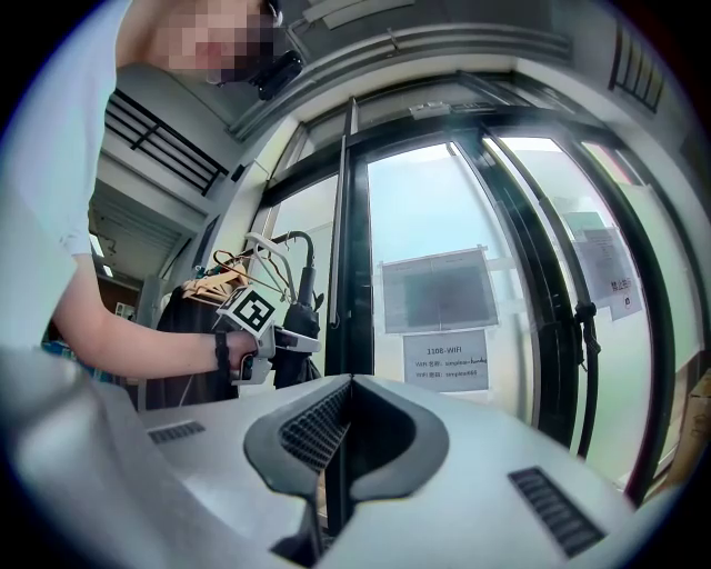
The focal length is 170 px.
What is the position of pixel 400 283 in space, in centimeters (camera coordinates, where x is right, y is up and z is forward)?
(18.0, 2.0, 66.4)

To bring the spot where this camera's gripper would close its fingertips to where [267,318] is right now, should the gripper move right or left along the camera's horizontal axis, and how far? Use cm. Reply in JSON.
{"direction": "left", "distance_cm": 13.5}

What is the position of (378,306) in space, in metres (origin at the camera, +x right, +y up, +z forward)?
(0.091, -0.070, 0.676)

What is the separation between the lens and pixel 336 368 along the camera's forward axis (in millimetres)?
606

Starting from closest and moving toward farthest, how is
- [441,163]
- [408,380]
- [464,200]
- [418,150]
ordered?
1. [408,380]
2. [464,200]
3. [441,163]
4. [418,150]

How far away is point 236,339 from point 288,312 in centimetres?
12.3

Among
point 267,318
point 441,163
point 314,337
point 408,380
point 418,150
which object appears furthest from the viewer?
point 418,150

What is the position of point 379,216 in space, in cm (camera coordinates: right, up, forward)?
(11.9, 36.9, 80.8)

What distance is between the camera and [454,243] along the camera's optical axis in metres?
0.616

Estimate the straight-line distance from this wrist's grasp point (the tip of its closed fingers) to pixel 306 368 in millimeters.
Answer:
251

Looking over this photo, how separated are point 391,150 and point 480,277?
0.993 metres

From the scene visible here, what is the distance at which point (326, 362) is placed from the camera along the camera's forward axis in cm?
62.7

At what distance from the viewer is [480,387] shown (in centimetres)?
43.9

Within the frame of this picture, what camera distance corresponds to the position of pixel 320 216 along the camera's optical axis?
1047mm

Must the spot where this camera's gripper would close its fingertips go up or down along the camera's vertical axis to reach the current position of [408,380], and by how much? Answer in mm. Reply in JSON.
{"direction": "down", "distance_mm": 274}

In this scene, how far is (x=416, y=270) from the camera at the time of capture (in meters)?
0.652

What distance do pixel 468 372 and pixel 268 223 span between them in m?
1.695

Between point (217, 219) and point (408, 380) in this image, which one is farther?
point (217, 219)

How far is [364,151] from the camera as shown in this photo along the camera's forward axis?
1.013 meters

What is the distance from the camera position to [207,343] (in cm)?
20.6

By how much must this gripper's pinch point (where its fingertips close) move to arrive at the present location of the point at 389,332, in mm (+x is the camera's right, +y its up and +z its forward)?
(135, -115, 518)

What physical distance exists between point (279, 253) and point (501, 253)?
30.91 inches

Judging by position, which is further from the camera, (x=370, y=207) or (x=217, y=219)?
(x=217, y=219)

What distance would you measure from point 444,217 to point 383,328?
553 mm

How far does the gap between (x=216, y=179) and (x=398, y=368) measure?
304.8cm

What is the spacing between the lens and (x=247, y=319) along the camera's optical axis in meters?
0.228

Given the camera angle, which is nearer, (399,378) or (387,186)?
(399,378)
